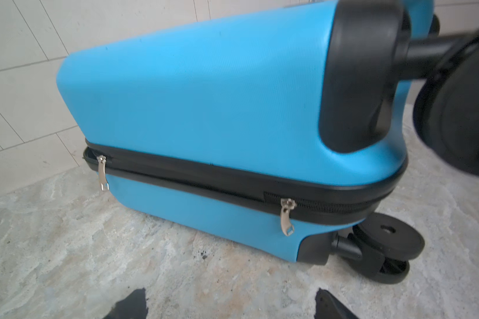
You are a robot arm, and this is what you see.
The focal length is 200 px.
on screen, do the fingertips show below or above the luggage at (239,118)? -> below
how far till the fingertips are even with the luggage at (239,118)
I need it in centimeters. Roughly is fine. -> 8 cm
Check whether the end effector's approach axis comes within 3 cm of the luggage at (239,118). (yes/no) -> no
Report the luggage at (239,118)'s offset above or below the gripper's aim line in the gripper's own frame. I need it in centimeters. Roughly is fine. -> 7 cm up
